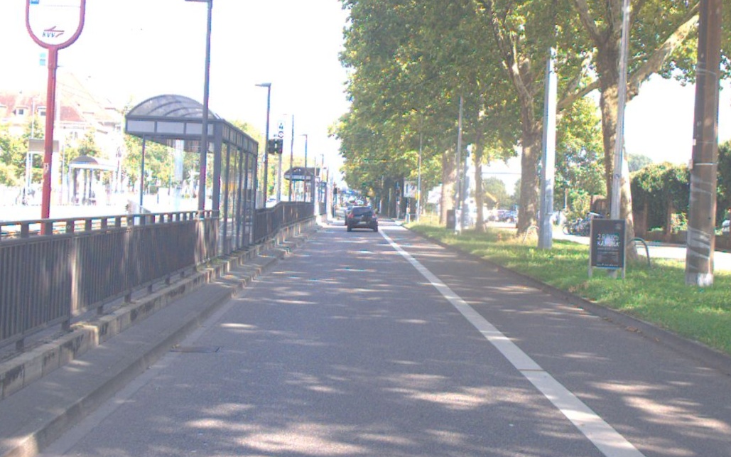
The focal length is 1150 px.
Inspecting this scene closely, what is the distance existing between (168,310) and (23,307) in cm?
613

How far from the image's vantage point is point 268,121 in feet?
117

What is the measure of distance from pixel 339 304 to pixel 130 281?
219 inches

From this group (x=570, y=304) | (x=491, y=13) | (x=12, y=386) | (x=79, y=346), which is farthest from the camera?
(x=491, y=13)

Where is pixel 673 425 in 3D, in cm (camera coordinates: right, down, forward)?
(221, 135, 832)

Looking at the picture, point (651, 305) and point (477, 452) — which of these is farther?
point (651, 305)

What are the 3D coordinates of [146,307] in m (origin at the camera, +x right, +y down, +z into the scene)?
(-2.49, 0.85, 13.04)

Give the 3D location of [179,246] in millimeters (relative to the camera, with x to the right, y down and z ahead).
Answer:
(-2692, 252, 16524)

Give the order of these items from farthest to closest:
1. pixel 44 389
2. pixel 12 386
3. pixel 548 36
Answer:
pixel 548 36 → pixel 44 389 → pixel 12 386

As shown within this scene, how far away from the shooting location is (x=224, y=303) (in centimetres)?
1715

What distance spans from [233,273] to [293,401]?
13.8m

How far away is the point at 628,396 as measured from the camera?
9.43 m

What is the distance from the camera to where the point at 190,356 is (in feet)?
38.9

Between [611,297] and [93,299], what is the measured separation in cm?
886

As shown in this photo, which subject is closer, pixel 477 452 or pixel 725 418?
pixel 477 452

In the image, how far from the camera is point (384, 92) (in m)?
58.9

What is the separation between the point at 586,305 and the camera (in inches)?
702

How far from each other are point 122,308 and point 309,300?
5997 millimetres

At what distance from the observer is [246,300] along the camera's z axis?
18.6 m

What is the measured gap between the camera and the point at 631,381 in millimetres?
10428

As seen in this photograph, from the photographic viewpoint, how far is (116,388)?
9.06m

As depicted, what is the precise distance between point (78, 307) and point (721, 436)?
563cm

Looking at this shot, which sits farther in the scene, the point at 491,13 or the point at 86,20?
the point at 491,13
